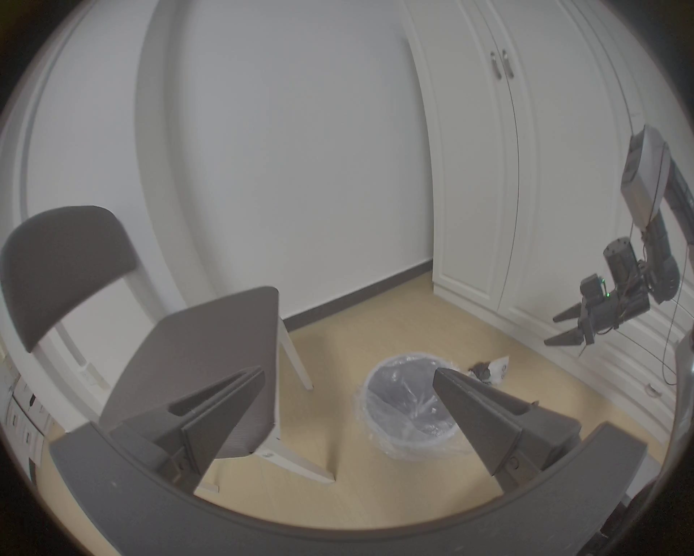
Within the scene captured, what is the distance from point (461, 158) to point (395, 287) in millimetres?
810

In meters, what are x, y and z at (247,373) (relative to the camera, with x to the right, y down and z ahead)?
(-0.051, 0.048, 0.082)

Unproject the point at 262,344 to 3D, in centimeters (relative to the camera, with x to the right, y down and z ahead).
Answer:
(-12.9, 10.0, 26.2)

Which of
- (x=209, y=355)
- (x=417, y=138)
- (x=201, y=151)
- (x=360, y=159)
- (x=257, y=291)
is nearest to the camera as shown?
(x=209, y=355)

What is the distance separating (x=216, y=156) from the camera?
545 mm

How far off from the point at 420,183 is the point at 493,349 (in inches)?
37.75

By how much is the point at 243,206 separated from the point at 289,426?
82.7cm

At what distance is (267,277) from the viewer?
2.652ft

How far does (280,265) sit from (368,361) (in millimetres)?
562

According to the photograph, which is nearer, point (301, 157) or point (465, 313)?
point (301, 157)

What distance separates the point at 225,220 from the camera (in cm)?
64.7

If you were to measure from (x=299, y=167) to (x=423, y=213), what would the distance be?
778mm

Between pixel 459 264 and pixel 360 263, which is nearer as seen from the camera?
pixel 459 264

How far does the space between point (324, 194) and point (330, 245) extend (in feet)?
0.776

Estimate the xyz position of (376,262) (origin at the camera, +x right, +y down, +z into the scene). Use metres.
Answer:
(0.169, -0.093, 1.053)

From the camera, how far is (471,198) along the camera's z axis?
0.635m

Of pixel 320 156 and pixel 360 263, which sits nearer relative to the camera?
pixel 320 156

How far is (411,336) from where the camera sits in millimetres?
800

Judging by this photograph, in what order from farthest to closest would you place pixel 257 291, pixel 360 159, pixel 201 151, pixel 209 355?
pixel 360 159, pixel 201 151, pixel 257 291, pixel 209 355

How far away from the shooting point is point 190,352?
0.832 feet

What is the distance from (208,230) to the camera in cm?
62.9

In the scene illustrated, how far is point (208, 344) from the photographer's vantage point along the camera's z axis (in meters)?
0.270

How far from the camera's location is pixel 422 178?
998 millimetres
